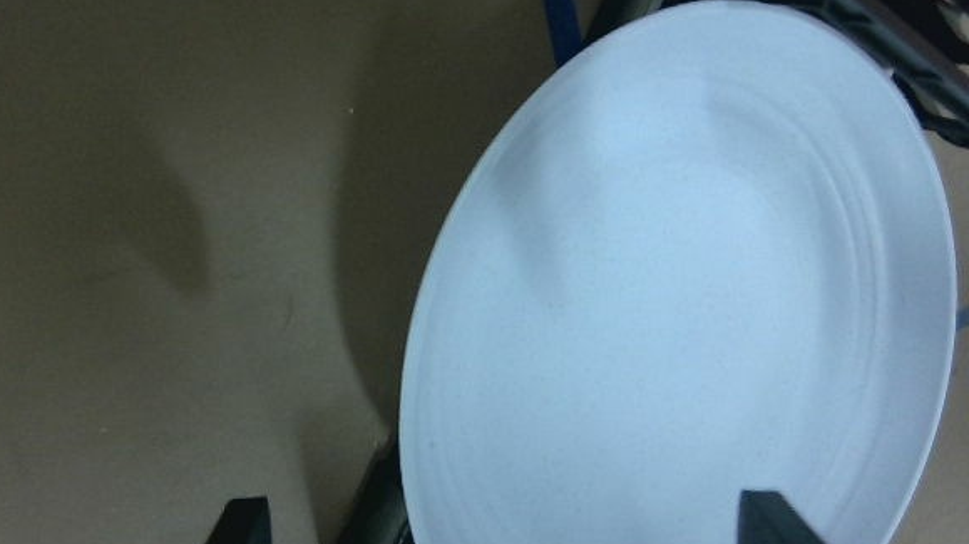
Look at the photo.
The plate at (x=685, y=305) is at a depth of 24.8 cm.
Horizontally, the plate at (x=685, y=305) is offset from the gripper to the right.
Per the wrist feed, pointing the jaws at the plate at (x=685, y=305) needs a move up.
